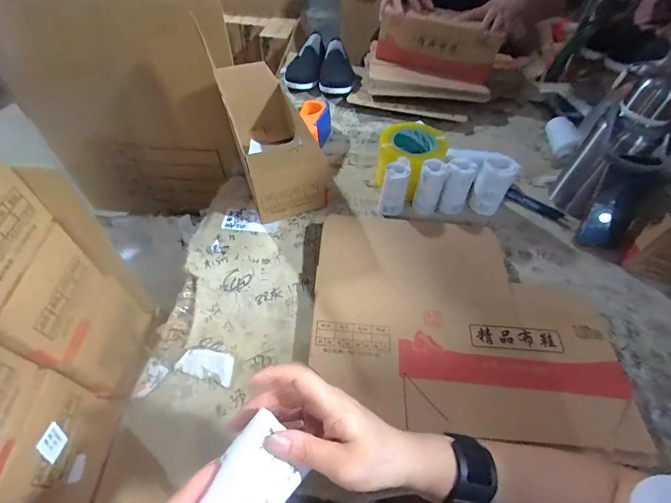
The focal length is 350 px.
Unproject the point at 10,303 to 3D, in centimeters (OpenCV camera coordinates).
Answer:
(-32.7, 5.2, 35.5)

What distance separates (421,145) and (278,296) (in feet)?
1.361

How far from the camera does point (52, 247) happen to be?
41.1cm

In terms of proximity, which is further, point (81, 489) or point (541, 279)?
point (541, 279)

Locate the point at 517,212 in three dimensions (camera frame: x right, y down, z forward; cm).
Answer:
(37.5, -8.0, 72.8)

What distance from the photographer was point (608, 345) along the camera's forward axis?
0.540 meters

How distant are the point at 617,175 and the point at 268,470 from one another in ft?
2.305

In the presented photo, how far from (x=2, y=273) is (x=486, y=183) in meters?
0.692

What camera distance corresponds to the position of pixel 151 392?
0.448 meters

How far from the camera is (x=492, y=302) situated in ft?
1.782

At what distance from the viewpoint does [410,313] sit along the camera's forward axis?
51.6cm

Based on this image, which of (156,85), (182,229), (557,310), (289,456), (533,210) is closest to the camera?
(289,456)

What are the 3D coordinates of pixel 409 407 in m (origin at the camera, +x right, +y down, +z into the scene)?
(0.092, 0.195, 0.442)

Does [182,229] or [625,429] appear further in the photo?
[182,229]

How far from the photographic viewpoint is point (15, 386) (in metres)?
0.382

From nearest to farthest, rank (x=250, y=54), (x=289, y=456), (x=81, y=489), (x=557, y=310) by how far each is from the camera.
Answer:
(x=289, y=456) < (x=81, y=489) < (x=557, y=310) < (x=250, y=54)

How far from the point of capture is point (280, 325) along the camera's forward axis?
52.5 centimetres

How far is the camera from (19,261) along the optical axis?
36.7cm

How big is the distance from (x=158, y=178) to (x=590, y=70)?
4.852 ft

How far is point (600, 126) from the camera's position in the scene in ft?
1.912

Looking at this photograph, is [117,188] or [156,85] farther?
[117,188]

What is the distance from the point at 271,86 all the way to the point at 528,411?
2.479 ft

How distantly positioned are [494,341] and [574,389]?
0.385 ft
